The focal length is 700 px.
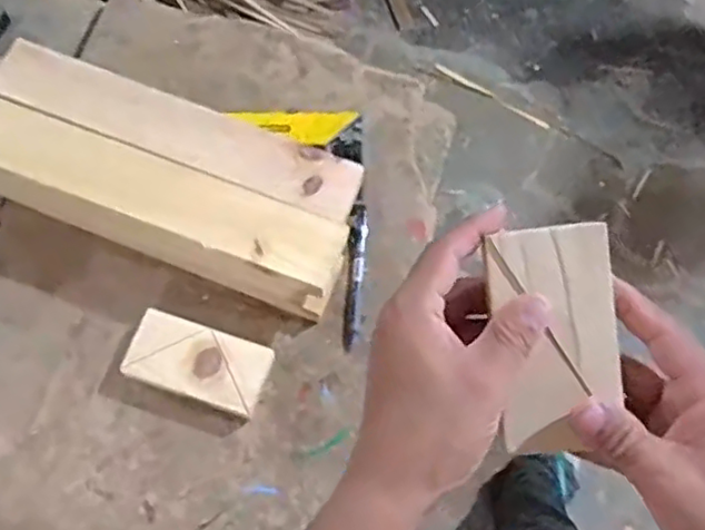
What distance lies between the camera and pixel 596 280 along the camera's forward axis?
1.181 ft

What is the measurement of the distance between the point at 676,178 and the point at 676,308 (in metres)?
0.296

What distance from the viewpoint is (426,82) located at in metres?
1.744

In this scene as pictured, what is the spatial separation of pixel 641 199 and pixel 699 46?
0.485m

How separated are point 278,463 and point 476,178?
1129mm

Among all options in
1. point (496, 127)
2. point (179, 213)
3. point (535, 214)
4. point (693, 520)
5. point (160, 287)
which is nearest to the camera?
point (693, 520)

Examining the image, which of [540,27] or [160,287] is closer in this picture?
[160,287]

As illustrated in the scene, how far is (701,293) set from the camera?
1.560 m

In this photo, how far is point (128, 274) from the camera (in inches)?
26.26

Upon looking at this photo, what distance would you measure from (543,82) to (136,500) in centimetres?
147.2

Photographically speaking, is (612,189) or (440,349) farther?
(612,189)

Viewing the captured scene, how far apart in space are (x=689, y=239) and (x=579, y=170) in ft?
0.941

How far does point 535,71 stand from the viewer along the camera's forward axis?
1.750 m

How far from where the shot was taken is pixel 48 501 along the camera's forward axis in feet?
1.951

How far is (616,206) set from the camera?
5.349ft

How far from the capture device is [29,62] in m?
0.630

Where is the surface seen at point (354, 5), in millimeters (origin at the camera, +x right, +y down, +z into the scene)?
(4, -659, 1775)

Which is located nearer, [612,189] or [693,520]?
[693,520]

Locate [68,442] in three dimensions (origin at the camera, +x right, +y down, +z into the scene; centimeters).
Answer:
(-25.0, 15.6, 61.6)

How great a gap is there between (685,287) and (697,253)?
0.081m

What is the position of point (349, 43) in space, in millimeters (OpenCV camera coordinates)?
(-7, -547, 1730)

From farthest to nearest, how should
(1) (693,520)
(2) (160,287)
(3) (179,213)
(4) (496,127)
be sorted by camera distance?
(4) (496,127) → (2) (160,287) → (3) (179,213) → (1) (693,520)

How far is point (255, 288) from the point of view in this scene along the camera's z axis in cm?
62.7
